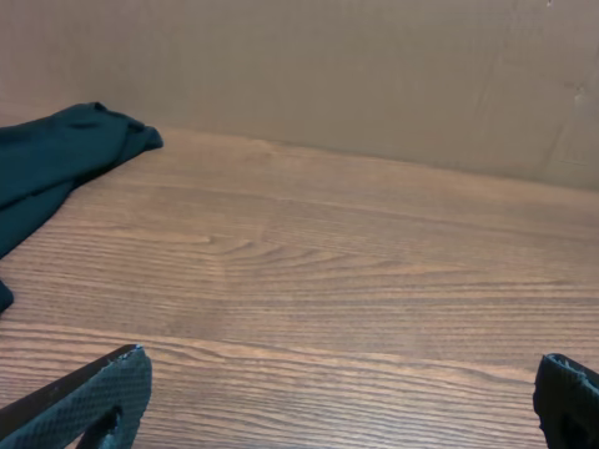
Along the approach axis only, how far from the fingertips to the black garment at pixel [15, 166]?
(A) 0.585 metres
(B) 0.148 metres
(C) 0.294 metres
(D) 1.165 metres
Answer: C
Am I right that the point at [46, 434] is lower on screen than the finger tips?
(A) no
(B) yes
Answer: B
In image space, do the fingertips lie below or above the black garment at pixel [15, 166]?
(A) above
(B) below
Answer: B
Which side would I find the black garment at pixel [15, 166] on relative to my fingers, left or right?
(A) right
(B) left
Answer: B
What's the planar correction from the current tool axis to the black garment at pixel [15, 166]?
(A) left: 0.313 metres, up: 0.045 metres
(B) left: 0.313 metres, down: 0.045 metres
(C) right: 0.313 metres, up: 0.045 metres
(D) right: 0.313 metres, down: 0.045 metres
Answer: B
